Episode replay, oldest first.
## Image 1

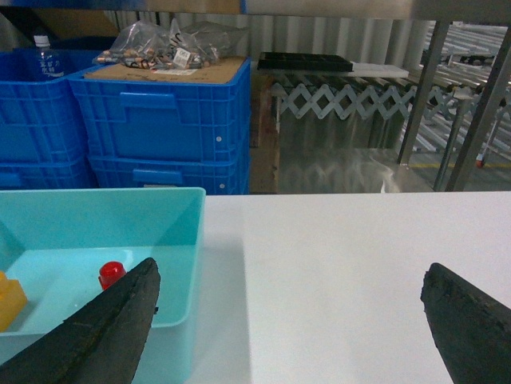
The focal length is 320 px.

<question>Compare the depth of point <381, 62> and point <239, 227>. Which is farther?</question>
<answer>Point <381, 62>.</answer>
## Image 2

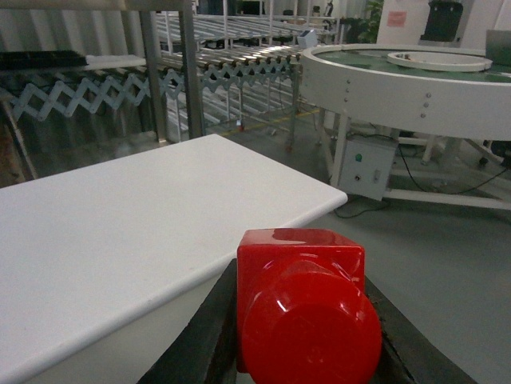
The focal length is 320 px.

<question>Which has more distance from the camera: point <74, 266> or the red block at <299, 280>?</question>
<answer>Point <74, 266>.</answer>
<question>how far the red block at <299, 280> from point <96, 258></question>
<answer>50.3 cm.</answer>
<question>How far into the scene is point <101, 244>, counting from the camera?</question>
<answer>52.1 cm.</answer>
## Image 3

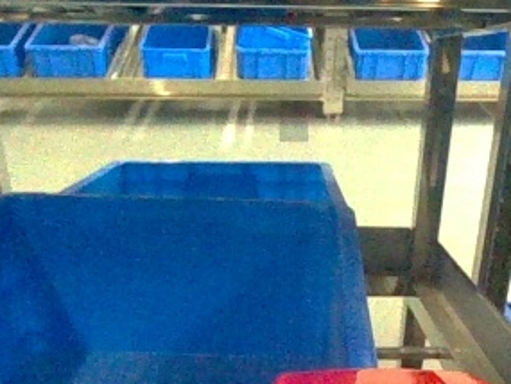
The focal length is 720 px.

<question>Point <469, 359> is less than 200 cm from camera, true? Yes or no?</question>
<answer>Yes.</answer>
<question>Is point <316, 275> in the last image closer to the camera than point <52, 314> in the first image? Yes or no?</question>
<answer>No.</answer>
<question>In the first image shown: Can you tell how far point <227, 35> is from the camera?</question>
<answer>88.2 cm.</answer>
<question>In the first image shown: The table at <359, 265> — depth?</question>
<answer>48.5 cm.</answer>
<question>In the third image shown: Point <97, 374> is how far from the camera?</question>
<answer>67.3 cm.</answer>
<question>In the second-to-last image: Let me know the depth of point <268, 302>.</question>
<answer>6.5 cm.</answer>
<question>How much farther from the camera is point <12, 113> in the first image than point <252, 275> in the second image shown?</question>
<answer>51.2 cm.</answer>
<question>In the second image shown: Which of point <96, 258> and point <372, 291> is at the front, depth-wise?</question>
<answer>Point <372, 291>.</answer>
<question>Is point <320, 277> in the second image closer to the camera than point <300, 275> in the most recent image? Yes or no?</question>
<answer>Yes.</answer>
